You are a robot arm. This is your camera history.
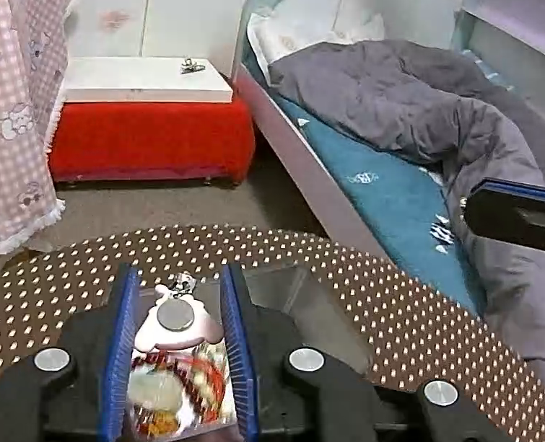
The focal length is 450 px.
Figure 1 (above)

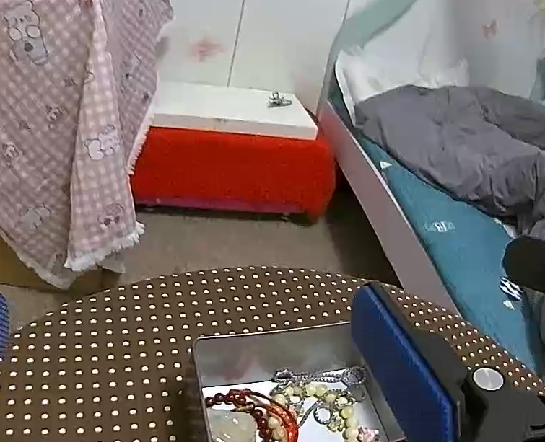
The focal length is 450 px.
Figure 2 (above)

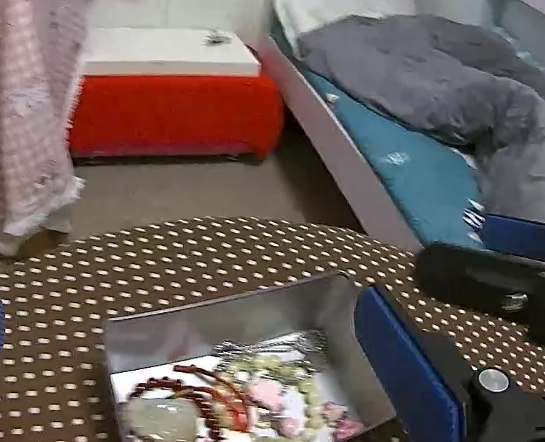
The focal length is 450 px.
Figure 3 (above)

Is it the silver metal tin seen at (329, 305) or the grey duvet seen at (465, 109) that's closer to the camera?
silver metal tin
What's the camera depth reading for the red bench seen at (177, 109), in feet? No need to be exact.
4
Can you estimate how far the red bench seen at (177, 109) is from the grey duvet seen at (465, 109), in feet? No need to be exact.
3
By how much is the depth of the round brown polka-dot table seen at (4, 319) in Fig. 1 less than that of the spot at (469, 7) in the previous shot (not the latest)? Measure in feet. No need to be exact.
4
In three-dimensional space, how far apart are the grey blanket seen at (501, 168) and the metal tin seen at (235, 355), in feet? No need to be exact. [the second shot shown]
4
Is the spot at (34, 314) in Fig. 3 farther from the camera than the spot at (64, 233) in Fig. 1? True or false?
False
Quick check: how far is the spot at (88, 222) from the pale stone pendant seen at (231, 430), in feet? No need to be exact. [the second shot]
2
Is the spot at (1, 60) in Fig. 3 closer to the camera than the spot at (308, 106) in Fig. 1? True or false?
True
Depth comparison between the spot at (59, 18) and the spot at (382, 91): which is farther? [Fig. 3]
spot at (382, 91)
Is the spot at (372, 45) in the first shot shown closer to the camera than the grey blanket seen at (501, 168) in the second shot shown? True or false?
False
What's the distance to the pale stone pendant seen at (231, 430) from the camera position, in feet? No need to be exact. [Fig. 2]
1
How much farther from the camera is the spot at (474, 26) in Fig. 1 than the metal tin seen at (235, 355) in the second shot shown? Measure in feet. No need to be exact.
5
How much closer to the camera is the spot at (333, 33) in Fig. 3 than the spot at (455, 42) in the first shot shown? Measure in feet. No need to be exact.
2
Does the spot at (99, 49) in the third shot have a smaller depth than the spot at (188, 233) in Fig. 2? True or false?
True
